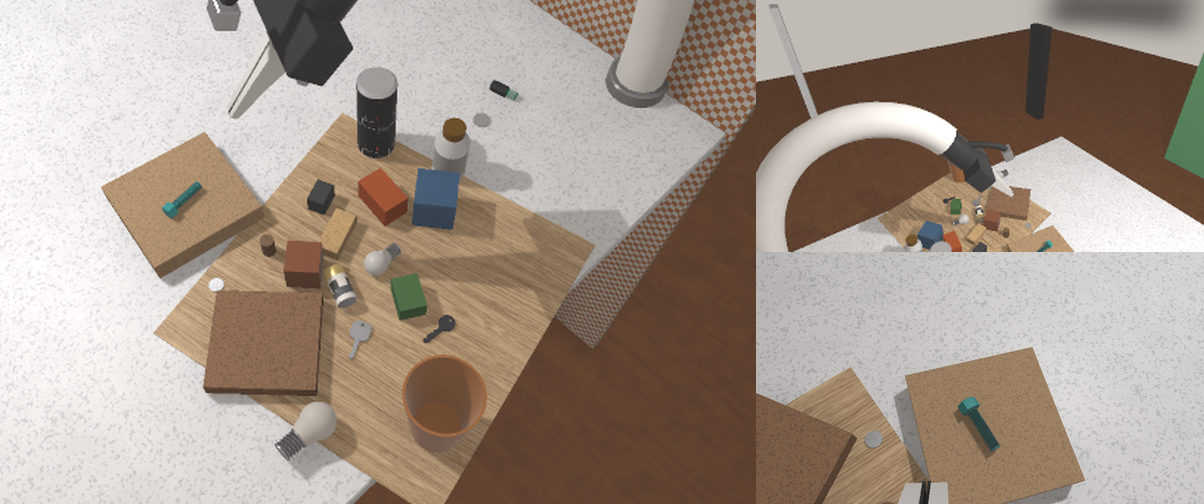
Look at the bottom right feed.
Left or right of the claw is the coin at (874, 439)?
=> left
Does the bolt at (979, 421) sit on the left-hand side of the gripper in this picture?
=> no
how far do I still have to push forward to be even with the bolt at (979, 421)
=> 19.2 cm
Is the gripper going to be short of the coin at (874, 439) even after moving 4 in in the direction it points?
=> yes
